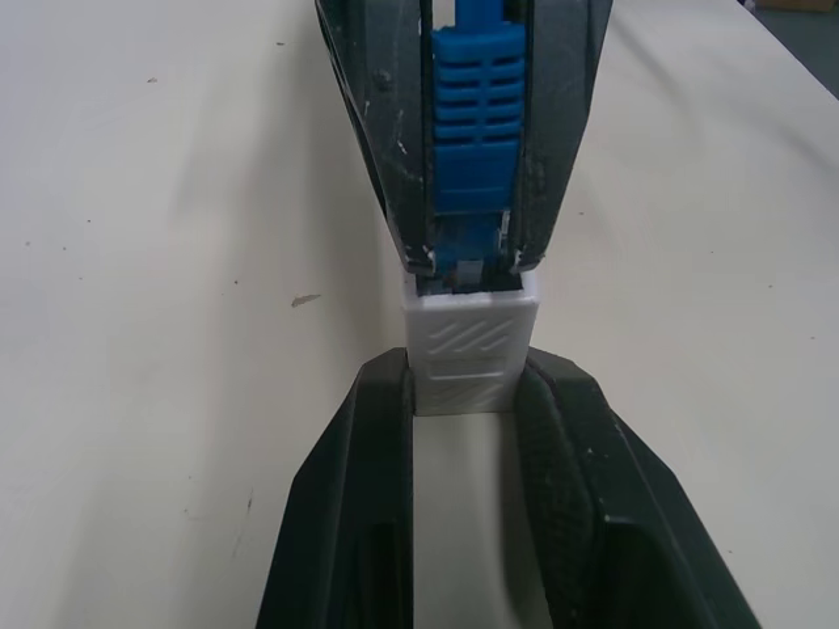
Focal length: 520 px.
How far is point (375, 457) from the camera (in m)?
0.066
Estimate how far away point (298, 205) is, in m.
0.143
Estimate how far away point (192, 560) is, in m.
0.089
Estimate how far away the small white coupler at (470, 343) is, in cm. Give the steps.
Real span: about 1.9 cm
Edges: (406, 346), (528, 342)
Span in pixels = sqrt((528 - 406)^2 + (346 - 342)^2) = 122 px
Distance = focal length * real span / span in pixels = 520 * 1.9 / 122 = 8.1 cm
